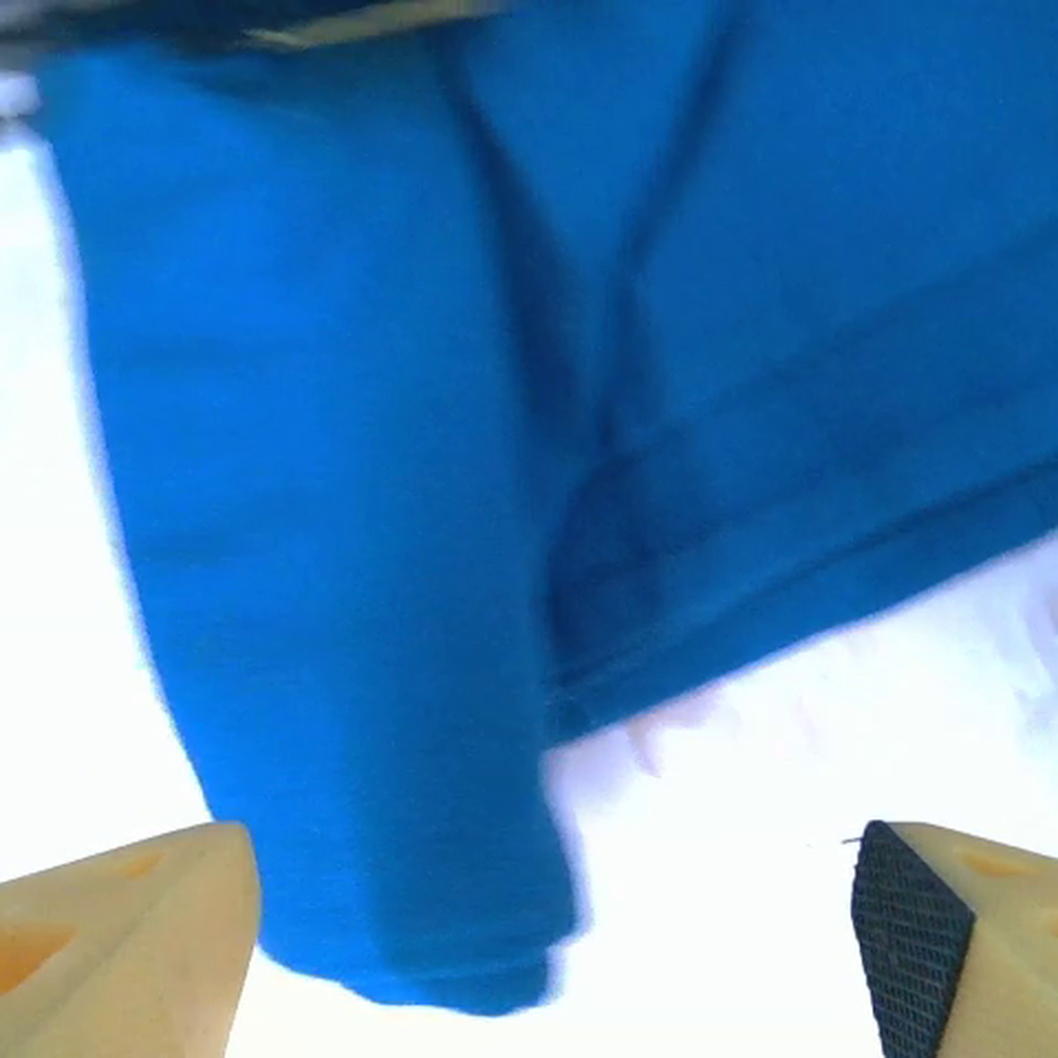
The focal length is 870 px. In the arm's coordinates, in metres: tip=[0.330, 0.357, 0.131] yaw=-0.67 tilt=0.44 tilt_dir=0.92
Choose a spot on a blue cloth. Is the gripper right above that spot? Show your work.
Blue cloth: at (719, 303)
Spot straight below the gripper: (560, 682)
Error right in the image ~ 0.037 m
Error up in the image ~ 0.090 m
Image right, in the arm's axes = (cos(yaw), sin(yaw)) = (cos(-0.67), sin(-0.67)) = (0.784, -0.621)
Image up, in the arm's axes = (-sin(yaw), cos(yaw)) = (0.621, 0.784)
Move = error right * image right + error up * image up = 0.037 * (0.784, -0.621) + 0.090 * (0.621, 0.784) = (0.085, 0.048) m
New position = tip + move = (0.330, 0.357) + (0.085, 0.048) = (0.415, 0.405) m
Length of the move = sqrt(0.085**2 + 0.048**2) = 0.098 m
Lined up (within 0.02 m)? 0.098 >= 0.02, so no
